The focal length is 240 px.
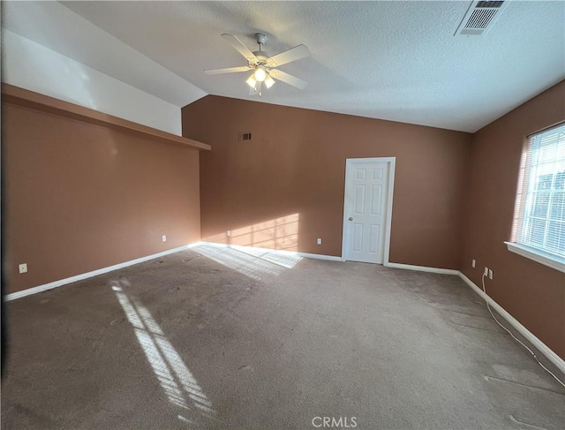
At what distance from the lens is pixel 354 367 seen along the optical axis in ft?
6.53

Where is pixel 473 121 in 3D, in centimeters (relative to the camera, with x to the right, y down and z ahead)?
(265, -130, 338)

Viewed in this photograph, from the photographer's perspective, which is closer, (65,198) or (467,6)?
(467,6)

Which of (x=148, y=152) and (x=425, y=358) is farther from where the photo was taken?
(x=148, y=152)

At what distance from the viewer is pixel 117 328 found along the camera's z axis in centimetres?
244

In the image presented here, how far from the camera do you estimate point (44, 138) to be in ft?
10.6

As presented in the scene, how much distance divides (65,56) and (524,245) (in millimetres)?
6291

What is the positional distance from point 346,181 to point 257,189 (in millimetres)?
1888

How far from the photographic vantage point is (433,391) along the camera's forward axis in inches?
70.1

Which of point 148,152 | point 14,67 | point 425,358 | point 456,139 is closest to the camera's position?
point 425,358

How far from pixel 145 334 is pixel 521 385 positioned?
10.5 ft

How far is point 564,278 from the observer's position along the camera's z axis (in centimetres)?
203

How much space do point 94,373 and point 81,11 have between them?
3.63m

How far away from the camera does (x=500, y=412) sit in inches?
64.3

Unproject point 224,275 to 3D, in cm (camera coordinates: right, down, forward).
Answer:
(-94, 97, 396)

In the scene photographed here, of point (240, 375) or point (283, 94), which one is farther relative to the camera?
point (283, 94)

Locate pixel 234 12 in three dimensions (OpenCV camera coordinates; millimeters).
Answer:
(-438, -1840, 2217)

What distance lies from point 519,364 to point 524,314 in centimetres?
65

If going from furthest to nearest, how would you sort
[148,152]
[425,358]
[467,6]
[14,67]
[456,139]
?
[148,152] > [456,139] > [14,67] > [425,358] > [467,6]

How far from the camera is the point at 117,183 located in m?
4.16

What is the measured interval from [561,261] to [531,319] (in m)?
0.69

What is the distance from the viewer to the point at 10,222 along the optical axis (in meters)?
3.00

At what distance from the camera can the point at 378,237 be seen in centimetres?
449
